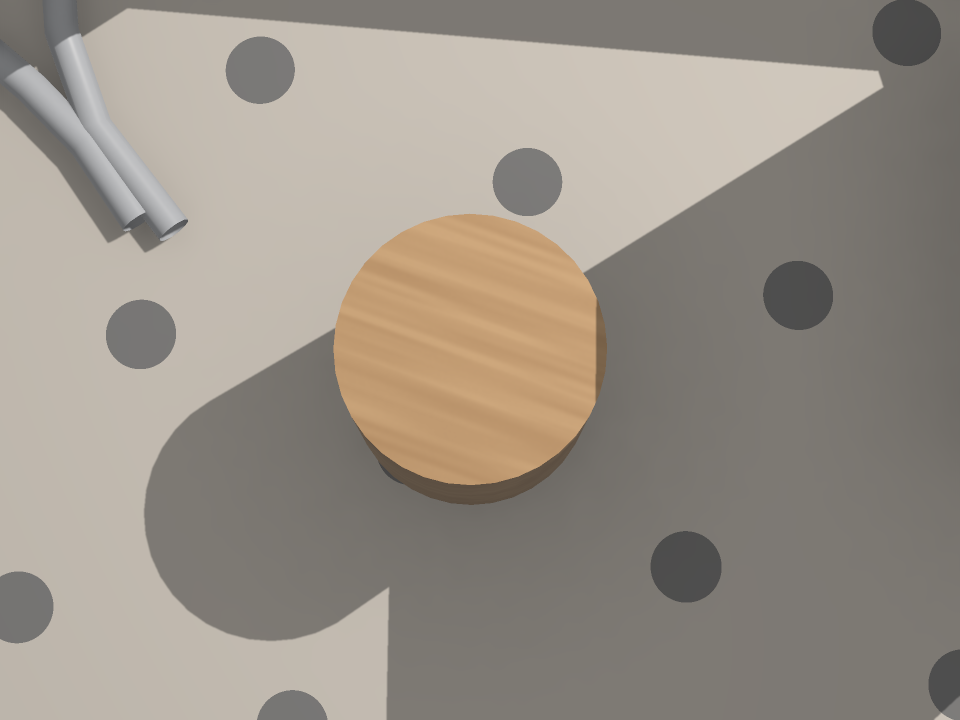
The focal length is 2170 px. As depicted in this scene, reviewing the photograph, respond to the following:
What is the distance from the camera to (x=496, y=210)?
420 millimetres

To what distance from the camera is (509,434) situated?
36.1 cm

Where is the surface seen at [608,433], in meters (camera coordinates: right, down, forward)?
(0.025, 0.014, 0.414)

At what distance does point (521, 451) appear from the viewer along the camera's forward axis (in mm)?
360

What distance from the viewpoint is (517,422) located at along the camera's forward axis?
14.21 inches

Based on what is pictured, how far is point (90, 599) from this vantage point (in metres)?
0.410

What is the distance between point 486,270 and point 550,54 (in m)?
0.075

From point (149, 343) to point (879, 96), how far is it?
0.149 m

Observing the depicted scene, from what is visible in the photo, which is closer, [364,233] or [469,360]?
[469,360]

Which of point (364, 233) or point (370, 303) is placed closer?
point (370, 303)

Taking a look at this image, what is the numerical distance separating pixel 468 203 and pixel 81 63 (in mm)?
79

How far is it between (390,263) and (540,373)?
3.1 centimetres

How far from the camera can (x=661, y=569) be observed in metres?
0.411

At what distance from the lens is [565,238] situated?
0.419 meters

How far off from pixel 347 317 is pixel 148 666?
89 mm

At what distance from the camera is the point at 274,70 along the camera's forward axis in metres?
0.423

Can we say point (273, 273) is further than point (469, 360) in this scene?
Yes

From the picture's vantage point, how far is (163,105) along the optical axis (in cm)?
42.2

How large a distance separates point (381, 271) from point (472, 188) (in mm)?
61

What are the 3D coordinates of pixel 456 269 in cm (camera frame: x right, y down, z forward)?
(-0.4, -1.5, 36.4)

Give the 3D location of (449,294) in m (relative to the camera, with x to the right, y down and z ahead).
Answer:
(-0.005, -0.011, 0.364)
